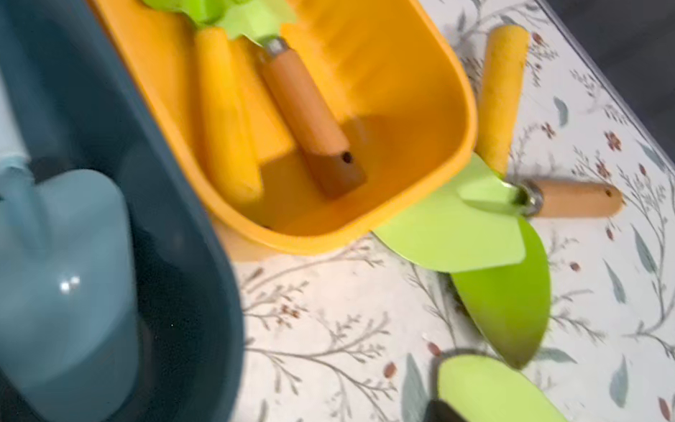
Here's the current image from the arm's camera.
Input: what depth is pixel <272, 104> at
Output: It's 26.9 cm away.
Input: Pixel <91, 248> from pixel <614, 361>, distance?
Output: They're about 31.5 cm apart.
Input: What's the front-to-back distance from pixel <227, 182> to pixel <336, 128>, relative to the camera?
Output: It's 4.4 cm farther away.
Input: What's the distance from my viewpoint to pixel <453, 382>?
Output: About 27.9 cm.
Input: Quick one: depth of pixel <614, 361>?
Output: It's roughly 35.4 cm from the lens.
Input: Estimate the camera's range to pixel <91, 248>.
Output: It's 17.1 cm away.
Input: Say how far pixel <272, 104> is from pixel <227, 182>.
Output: It's about 7.1 cm.
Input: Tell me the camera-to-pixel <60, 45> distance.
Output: 17.1 cm, roughly.
